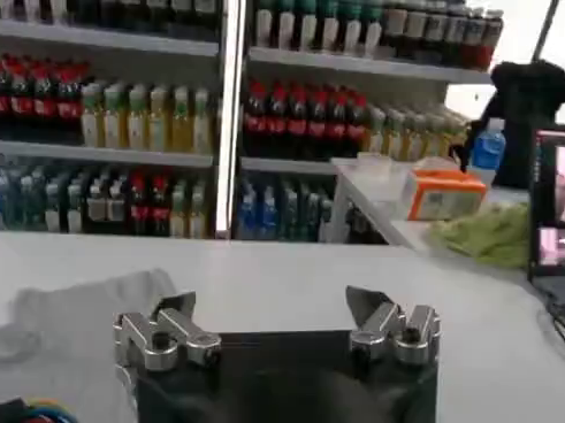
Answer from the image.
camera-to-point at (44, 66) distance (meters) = 1.23
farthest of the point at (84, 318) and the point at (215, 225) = point at (215, 225)
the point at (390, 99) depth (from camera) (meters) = 1.66
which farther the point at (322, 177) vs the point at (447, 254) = point at (322, 177)
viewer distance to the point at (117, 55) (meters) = 1.45
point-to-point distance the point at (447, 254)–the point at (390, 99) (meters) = 1.14
